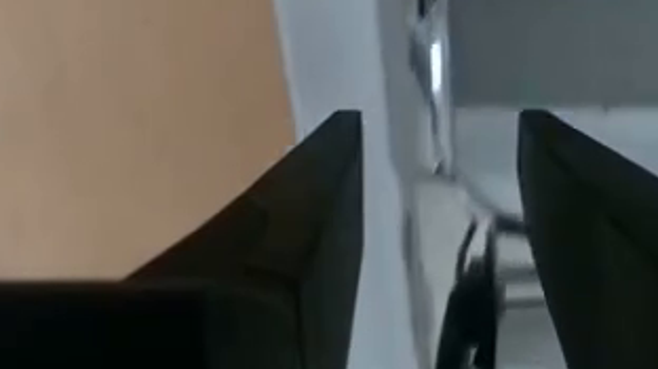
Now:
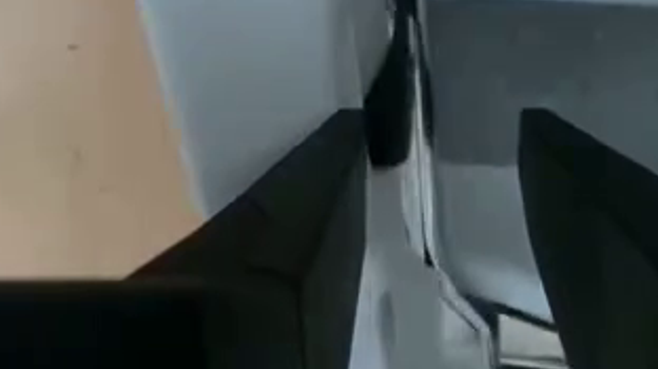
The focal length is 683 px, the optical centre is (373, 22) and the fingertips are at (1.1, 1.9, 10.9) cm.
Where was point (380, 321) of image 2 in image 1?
[402, 240]
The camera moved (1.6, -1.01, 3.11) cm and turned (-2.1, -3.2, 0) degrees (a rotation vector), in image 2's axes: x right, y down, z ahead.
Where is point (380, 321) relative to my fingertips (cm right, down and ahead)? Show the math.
Same point in image 1: (402, 240)
Lens distortion: small
Without the rotation = (402, 240) rotated by (2.1, 3.2, 0) degrees = (440, 214)
Parallax in y = 214 - 321 = -107 px
Pixels from centre = 214 - 22 = 192 px
Depth = (focal length * move down - pixels from centre * move ahead) / parallax = (683 * (-1.01) - 192 * 3.11) / (-107) = (-689.83 - 597.12) / (-107) = -1286.95 / (-107) = 12.0 cm
Right of the camera = (x - centre x) * depth / focal length = (380 - 373) * 12.0 / 683 = 0.1 cm
Down from the camera = (y - centre y) * depth / focal length = (321 - 22) * 12.0 / 683 = 5.3 cm
From the fingertips = (right, down, depth) - fingertips = (0.1, 5.3, 12.0) - (1.1, 1.9, 10.9) = (-1.0, 3.4, 1.1) cm
If I closed now, would that point be between the fingertips? no
